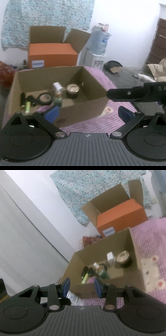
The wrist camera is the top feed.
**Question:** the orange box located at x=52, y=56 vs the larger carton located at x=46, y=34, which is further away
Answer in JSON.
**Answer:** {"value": "larger carton"}

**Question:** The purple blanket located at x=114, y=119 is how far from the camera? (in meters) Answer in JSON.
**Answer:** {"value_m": 0.346}

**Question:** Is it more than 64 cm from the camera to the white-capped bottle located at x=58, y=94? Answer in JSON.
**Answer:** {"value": false}

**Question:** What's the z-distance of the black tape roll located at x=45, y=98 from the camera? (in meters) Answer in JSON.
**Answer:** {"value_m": 0.364}

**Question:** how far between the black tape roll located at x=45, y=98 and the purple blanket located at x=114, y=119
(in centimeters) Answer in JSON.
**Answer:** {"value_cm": 28.9}

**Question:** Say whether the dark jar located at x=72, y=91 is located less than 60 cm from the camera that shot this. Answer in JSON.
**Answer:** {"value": true}

